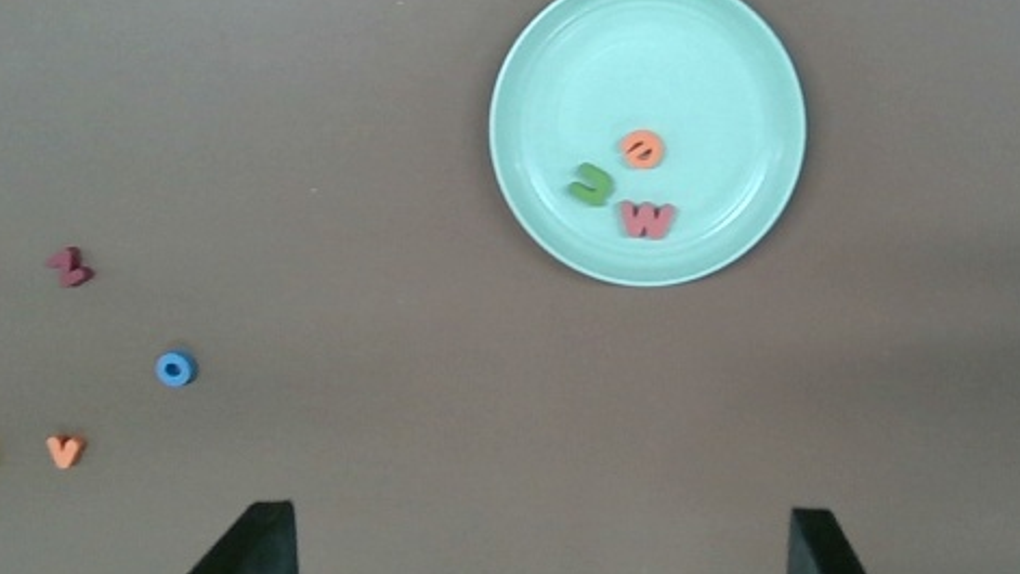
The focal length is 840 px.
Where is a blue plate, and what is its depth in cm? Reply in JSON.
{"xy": [665, 55], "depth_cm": 53.9}
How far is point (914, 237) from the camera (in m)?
0.557
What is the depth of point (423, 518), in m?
0.622
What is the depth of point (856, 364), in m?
0.577
